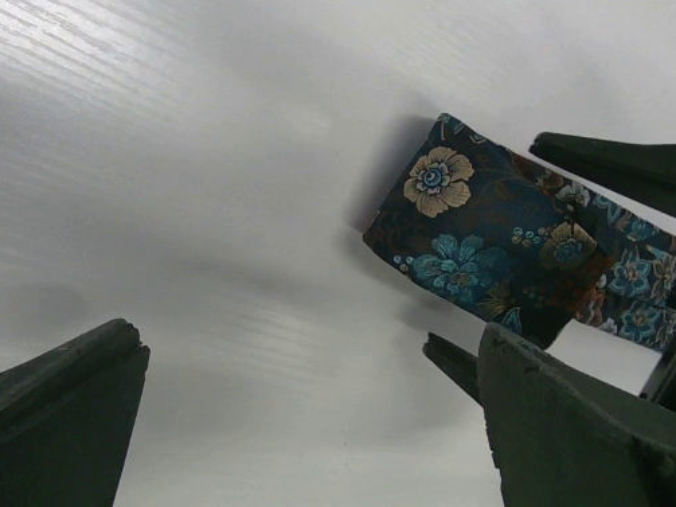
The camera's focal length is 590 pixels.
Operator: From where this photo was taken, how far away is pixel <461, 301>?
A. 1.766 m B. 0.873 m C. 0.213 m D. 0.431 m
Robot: C
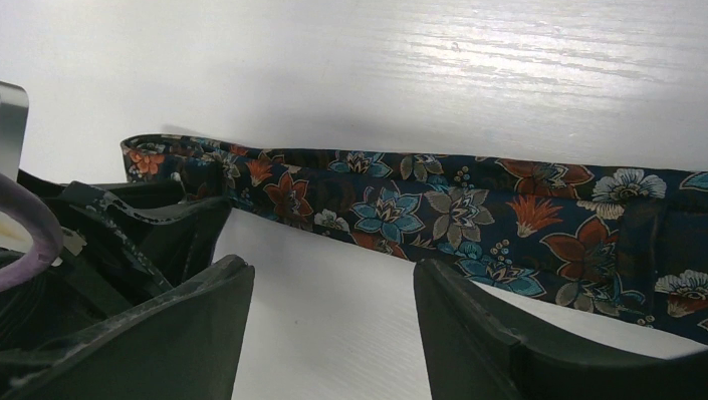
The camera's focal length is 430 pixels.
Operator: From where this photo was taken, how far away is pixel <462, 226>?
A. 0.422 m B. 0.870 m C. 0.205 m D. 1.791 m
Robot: C
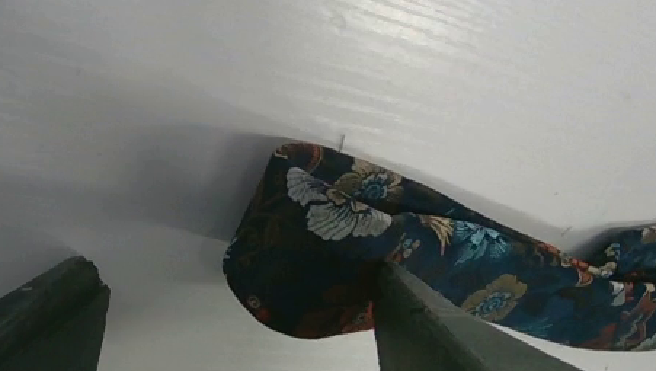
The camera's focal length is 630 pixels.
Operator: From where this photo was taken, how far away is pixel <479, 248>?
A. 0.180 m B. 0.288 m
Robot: A
